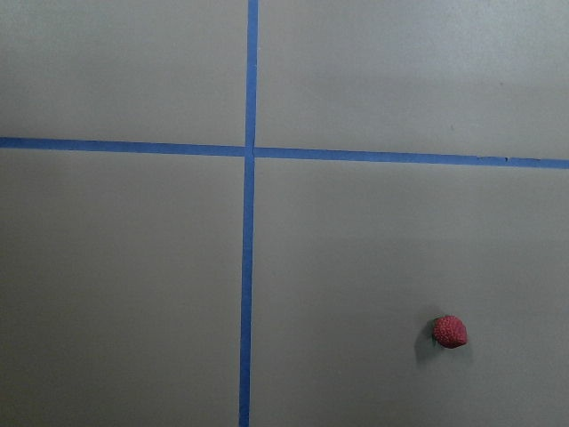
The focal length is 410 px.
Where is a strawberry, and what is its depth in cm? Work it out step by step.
Location: (449, 329)
Endpoints: (450, 316), (450, 348)
Apparent span = 348 - 316 = 32 px
Actual span ≈ 3.0 cm
Distance = focal length * actual span / apparent span = 410 * 3.0 / 32 = 38.4 cm
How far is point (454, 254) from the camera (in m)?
0.420
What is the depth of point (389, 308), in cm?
41.2
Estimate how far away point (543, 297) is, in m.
0.429
